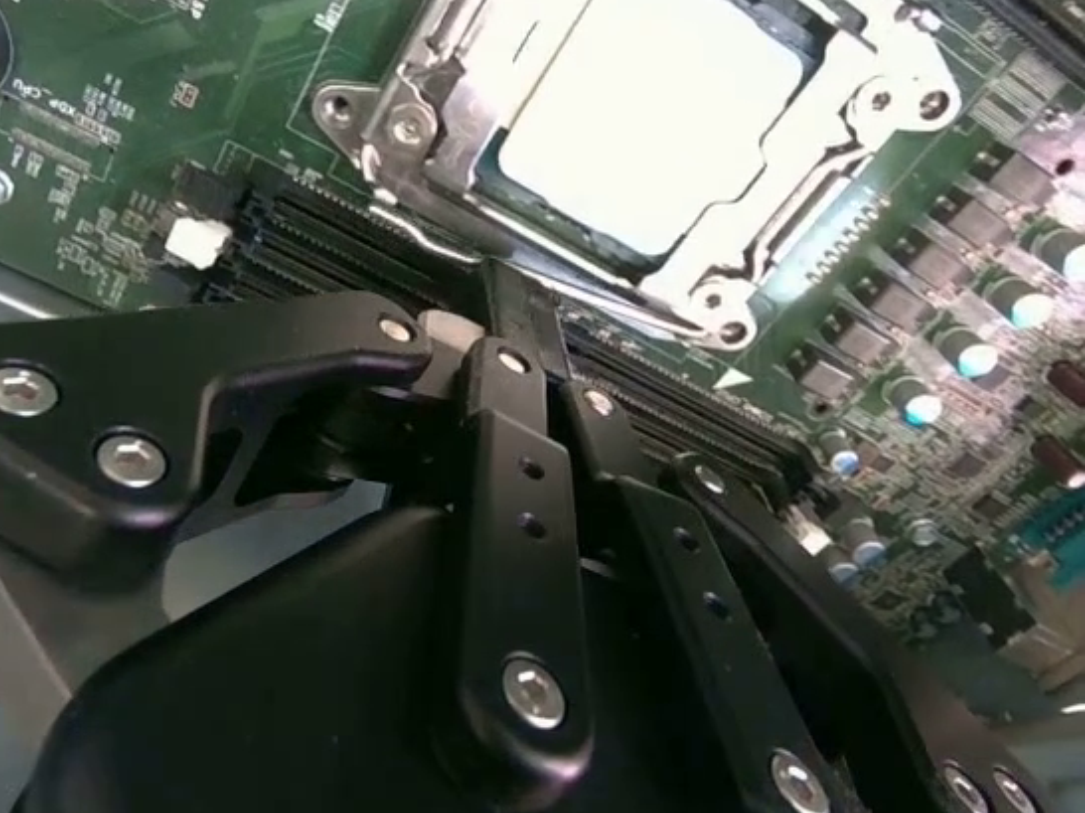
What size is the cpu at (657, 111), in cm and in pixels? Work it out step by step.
Real size ~ 4.4 cm
Edge pixels: (585, 225), (728, 1)
Size in pixels = sqrt((728 - 585)**2 + (225 - 1)**2) = 266 px
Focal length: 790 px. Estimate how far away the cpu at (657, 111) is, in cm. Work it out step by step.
Distance = focal length * real size / size in pixels = 790 * 4.4 / 266 = 13.1 cm
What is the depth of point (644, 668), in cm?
8.2
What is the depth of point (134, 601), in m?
0.072
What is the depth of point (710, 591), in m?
0.088
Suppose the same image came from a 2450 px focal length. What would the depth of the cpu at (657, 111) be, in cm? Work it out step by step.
Distance = focal length * real size / size in pixels = 2450 * 4.4 / 266 = 40.5 cm
